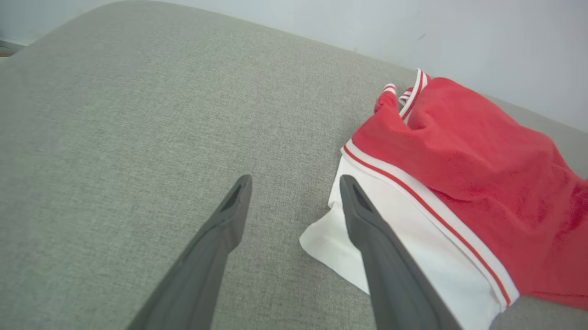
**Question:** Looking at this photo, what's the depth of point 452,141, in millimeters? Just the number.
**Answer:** 152

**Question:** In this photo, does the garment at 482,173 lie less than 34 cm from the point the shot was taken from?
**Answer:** yep

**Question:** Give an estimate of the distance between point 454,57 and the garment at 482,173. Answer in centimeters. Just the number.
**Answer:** 43.7

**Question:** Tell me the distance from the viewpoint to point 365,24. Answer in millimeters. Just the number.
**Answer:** 441

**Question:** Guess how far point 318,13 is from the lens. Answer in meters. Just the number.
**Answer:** 0.438

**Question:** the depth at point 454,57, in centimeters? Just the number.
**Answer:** 45.7

